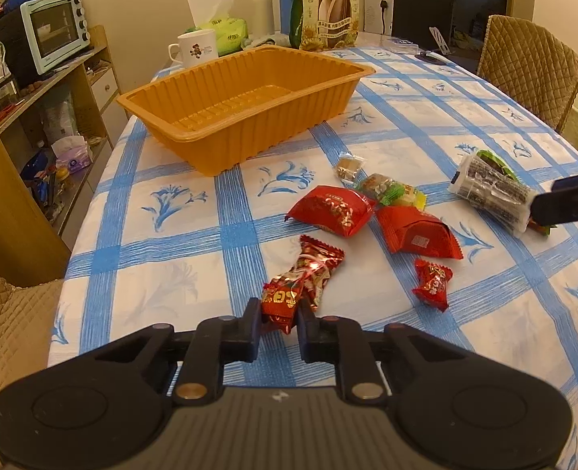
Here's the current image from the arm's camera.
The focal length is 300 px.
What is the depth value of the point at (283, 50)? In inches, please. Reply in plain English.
From the viewpoint of this photo, the point at (283, 50) is 16.3 in away.
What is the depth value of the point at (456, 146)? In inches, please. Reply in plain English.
From the viewpoint of this photo, the point at (456, 146) is 12.9 in away.
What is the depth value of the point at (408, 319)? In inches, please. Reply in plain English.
From the viewpoint of this photo, the point at (408, 319) is 7.2 in away.
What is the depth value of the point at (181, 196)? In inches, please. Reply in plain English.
From the viewpoint of this photo, the point at (181, 196) is 10.7 in away.
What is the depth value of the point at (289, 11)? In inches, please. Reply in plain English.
From the viewpoint of this photo, the point at (289, 11) is 24.8 in away.
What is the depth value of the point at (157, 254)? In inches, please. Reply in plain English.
From the viewpoint of this photo, the point at (157, 254) is 8.9 in away.
